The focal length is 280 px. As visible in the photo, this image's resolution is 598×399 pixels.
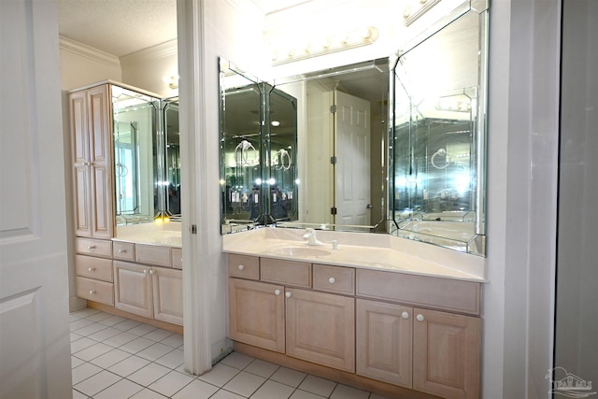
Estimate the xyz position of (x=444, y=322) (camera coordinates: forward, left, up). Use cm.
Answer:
(142, -74, -63)

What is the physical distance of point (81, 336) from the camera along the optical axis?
2.42m

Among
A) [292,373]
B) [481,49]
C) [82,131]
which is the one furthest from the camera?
[82,131]

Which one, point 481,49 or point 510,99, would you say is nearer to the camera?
point 510,99

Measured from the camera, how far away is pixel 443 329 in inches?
56.2

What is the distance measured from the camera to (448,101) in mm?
1598

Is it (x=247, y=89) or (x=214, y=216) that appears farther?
(x=247, y=89)

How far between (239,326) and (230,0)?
243 centimetres

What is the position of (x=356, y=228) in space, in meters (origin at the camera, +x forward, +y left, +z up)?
(2.16, -0.45, -0.23)

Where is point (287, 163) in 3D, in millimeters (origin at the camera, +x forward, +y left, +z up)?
(2488, 105, 327)

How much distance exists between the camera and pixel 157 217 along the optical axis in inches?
121

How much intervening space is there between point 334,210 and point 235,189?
0.84m

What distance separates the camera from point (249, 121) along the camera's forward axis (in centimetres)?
248

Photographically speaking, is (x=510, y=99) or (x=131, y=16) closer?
(x=510, y=99)

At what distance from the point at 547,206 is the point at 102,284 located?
11.3 ft

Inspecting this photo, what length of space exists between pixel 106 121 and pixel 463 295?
327 centimetres

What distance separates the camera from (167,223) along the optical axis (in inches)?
121

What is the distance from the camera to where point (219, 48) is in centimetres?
202

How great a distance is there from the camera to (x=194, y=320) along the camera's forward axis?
73.4 inches

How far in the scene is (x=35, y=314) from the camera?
39.6 inches

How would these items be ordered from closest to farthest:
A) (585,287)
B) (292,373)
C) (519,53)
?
1. (585,287)
2. (519,53)
3. (292,373)

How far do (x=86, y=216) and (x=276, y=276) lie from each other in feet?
7.49

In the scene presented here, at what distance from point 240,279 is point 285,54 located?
1901 mm
